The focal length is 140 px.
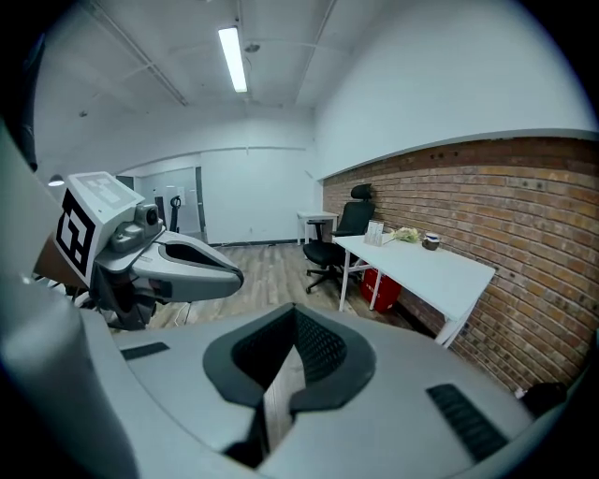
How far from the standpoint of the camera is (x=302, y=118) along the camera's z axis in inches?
103.63

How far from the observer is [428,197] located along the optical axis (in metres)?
0.826

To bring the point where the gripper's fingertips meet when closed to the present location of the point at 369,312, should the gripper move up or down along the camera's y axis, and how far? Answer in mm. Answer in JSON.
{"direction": "down", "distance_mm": 674}

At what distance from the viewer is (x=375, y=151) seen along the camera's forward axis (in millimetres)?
1159

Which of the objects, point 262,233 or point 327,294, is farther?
point 262,233

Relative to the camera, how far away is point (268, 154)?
2726 millimetres

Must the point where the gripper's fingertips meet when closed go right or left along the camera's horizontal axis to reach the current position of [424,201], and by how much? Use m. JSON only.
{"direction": "right", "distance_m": 0.974}

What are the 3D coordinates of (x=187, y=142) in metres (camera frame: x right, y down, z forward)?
(-2.446, -2.067, 2.290)

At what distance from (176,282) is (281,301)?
57.05 inches

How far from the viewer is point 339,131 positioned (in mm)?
1757

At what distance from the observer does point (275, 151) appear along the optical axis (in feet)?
8.975

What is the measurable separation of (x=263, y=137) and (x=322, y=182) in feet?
5.276

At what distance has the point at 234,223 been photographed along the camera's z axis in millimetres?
2938

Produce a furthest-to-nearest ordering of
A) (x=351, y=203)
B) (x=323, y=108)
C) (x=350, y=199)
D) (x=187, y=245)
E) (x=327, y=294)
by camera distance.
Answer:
(x=323, y=108) → (x=350, y=199) → (x=351, y=203) → (x=327, y=294) → (x=187, y=245)

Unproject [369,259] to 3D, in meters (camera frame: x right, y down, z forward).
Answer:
(0.317, 0.105, 0.596)

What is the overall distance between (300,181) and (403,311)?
2.875 meters

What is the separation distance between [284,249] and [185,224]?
3.401m

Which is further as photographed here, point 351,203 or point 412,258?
point 351,203

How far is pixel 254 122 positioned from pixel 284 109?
0.742m

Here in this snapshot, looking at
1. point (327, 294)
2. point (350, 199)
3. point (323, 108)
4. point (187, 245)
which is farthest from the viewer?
point (323, 108)

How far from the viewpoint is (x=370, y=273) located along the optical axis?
4.313ft

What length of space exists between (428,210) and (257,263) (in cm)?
225.2

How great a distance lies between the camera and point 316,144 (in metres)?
2.683

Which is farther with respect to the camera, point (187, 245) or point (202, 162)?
point (202, 162)

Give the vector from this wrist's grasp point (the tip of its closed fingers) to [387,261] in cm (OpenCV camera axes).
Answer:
(40.3, 5.8, 45.8)

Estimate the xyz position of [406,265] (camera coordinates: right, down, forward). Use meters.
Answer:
(0.461, 0.123, 0.514)

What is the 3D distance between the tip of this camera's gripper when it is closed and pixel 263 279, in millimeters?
1814
